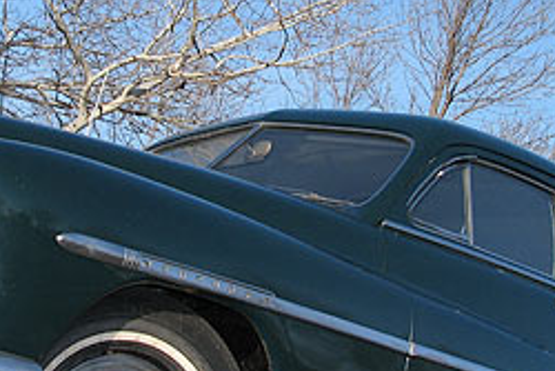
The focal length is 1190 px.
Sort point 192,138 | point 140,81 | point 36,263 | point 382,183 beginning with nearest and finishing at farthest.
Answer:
point 36,263, point 382,183, point 192,138, point 140,81

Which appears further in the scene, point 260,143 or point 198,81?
point 198,81

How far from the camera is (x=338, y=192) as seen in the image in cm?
415

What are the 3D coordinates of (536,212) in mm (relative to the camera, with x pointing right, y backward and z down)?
(1012, -4731, 107)

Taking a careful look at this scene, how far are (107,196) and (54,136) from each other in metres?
0.57

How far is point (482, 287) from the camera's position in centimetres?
417

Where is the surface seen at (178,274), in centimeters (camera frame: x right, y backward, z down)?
(-25, -297, 22)

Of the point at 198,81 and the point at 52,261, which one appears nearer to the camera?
the point at 52,261

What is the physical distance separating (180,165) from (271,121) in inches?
43.2

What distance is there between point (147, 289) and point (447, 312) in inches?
47.9

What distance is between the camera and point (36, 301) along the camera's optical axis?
2.75 metres

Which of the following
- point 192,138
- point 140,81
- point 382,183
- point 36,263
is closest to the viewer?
point 36,263

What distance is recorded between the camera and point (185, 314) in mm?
3047

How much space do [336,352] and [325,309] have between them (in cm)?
12

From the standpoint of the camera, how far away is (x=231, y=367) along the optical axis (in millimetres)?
3071

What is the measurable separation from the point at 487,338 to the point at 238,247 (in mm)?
1149

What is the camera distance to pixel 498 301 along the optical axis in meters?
4.19

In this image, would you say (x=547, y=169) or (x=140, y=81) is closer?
(x=547, y=169)

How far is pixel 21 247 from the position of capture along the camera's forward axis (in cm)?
276

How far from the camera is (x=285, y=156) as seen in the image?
14.6 ft

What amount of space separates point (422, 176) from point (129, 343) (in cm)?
161

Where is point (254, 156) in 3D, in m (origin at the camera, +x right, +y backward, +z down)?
(-0.09, -4.50, -0.11)

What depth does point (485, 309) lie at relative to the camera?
4.10 m
